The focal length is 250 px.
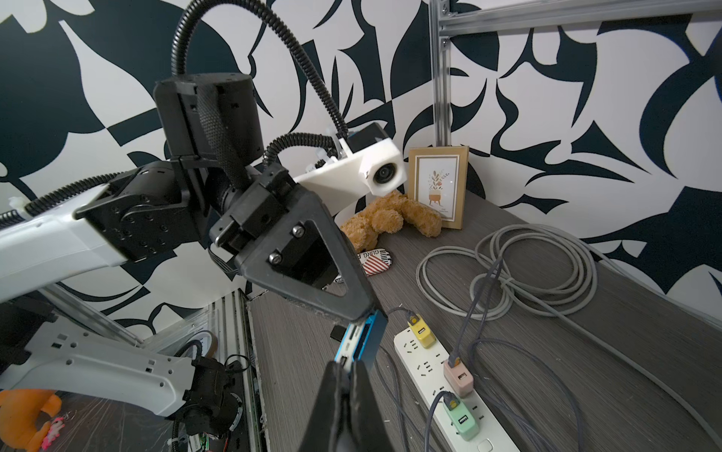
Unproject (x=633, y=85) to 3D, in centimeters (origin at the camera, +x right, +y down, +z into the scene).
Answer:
(42.3, -19.6, 37.3)

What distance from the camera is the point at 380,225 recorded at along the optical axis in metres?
0.639

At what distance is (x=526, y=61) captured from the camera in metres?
0.485

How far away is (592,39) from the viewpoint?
0.389 m

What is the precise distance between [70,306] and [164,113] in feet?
2.135

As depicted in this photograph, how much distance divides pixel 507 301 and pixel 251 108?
52.3cm

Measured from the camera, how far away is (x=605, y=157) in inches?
17.42

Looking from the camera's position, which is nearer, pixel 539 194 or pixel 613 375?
pixel 613 375

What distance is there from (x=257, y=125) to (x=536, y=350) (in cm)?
52.6

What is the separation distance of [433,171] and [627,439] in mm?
527

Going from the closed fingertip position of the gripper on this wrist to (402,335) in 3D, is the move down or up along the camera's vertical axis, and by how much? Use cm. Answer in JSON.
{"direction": "down", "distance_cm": 14.1}

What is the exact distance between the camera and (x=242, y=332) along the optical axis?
2.044 ft

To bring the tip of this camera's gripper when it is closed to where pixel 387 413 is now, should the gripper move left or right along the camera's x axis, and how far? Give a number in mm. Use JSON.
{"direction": "right", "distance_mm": 67}

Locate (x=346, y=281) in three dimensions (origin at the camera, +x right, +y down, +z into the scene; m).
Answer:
(-0.001, 0.027, 0.139)

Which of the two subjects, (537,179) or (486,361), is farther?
(537,179)

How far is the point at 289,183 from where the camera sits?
0.569 ft

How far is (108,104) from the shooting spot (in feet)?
1.443

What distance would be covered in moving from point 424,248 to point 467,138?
315mm

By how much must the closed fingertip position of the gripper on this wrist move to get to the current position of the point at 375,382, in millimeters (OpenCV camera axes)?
(50, 214, 368)

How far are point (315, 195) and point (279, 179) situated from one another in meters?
0.025

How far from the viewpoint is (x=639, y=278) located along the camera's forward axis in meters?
0.471

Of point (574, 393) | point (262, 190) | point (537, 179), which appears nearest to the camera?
point (262, 190)

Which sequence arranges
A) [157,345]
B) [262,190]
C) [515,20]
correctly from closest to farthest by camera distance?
[262,190], [515,20], [157,345]

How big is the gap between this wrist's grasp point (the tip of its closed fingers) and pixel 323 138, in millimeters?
167

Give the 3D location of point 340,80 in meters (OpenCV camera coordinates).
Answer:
(-0.018, -0.317, 0.583)

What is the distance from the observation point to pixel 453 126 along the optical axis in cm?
72.5

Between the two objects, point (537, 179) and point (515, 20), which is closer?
point (515, 20)
